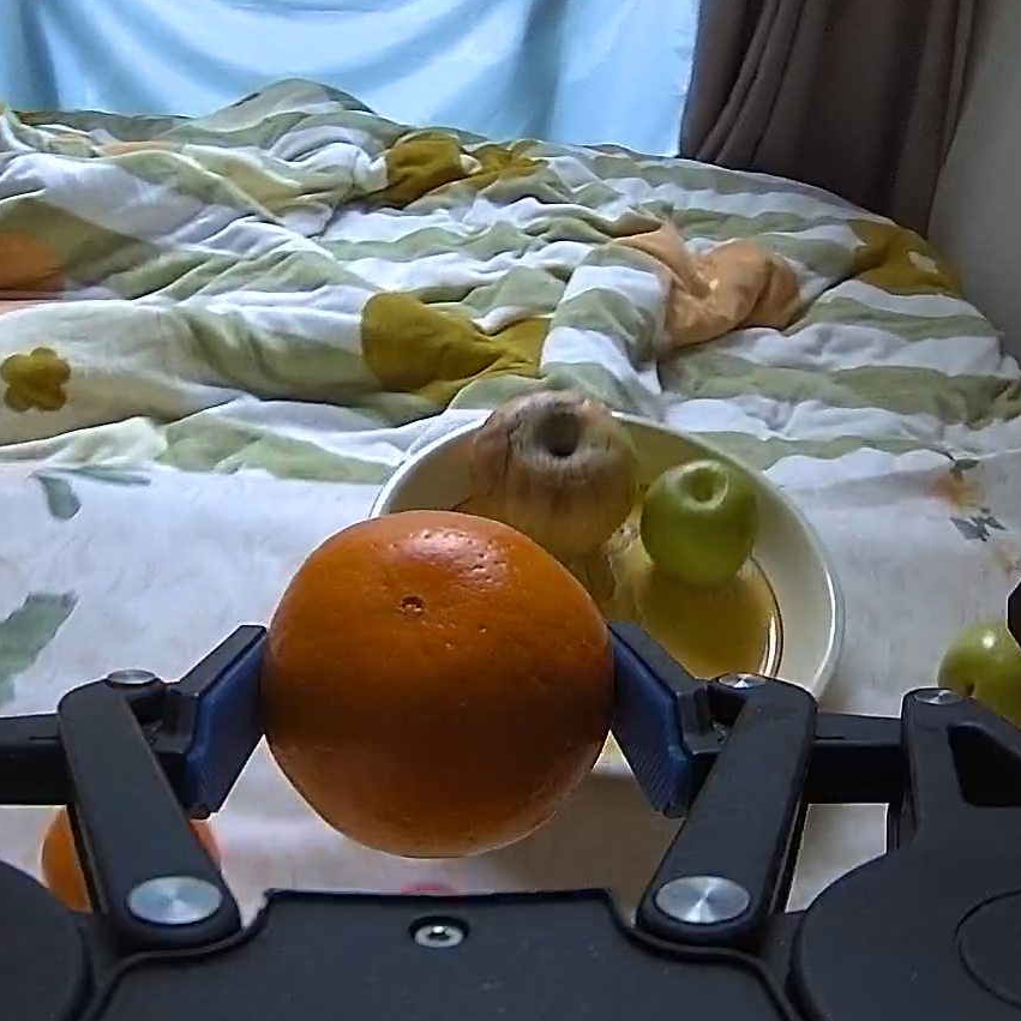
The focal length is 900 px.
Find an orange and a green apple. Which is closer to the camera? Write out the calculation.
Orange: pixel (436, 688), depth ≈ 11.5 cm
Green apple: pixel (702, 509), depth ≈ 35.9 cm
Compare the depths: 11.5 < 35.9
Answer: orange
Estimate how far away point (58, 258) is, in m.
0.867
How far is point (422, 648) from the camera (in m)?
0.116
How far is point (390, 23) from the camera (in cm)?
141.9
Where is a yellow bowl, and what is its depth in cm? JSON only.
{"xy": [428, 481], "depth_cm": 39.6}
